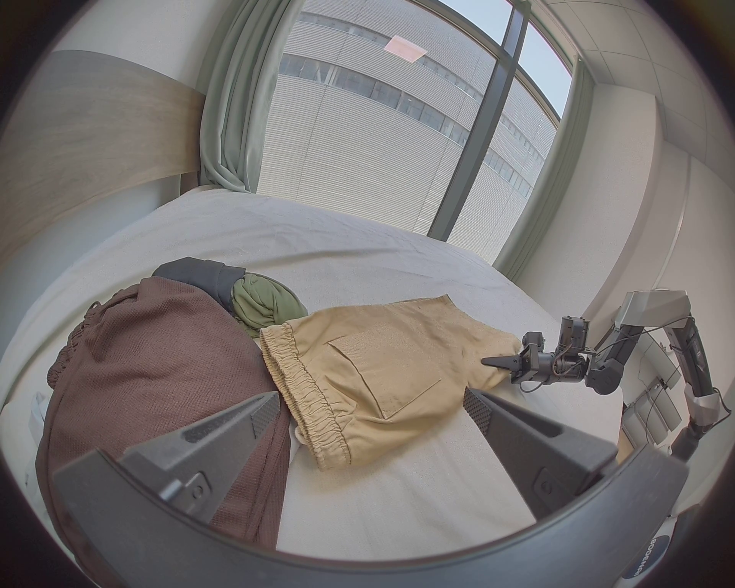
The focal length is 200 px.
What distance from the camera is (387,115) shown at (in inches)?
36.74

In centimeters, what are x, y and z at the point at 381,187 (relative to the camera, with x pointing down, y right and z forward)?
(-69.5, 9.3, 119.8)

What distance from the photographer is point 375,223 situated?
44.64 inches

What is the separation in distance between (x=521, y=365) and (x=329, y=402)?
349 millimetres

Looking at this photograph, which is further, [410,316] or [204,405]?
[410,316]

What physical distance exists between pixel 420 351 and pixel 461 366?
0.070 meters

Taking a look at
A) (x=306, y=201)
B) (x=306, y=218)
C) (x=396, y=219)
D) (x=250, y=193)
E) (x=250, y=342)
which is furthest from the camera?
(x=396, y=219)

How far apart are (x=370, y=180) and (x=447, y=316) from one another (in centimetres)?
105.0

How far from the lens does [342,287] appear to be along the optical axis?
1.380ft

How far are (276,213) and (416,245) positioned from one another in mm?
671

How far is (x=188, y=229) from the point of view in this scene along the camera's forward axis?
396 millimetres

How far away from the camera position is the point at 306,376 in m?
0.183

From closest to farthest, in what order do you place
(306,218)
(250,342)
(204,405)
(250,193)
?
(204,405), (250,342), (306,218), (250,193)

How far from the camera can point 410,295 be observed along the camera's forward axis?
489mm

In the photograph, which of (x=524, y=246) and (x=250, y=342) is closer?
(x=250, y=342)

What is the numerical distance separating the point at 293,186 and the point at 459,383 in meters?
1.216

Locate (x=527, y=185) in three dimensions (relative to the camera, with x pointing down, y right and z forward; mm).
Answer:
(-998, 1476, 1367)

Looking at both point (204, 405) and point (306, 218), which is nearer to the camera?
point (204, 405)

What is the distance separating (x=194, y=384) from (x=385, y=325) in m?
0.271

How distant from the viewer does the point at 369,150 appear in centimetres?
103.5

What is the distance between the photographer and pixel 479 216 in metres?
1.442

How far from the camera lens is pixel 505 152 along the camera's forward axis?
1.160 m

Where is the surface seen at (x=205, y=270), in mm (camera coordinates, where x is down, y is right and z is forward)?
(-35, -236, 241)
